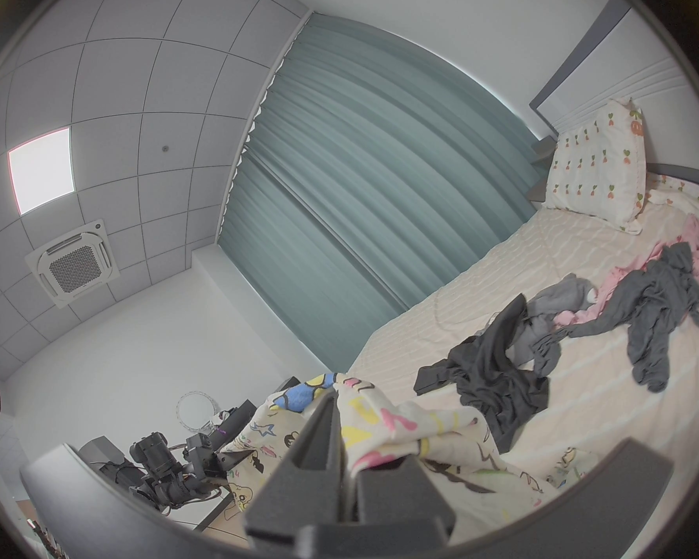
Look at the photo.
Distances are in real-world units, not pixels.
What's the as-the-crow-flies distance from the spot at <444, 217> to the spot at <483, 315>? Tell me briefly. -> Around 0.96 metres.
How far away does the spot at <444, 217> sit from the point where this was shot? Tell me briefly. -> I'd say 1.42 metres.
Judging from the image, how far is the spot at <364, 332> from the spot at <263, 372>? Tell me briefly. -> It comes to 1.60 metres.
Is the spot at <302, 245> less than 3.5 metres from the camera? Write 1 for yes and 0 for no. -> 1
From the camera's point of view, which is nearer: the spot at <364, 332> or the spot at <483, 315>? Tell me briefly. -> The spot at <483, 315> is closer to the camera.
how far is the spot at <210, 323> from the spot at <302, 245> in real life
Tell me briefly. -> The distance is about 1.85 metres.
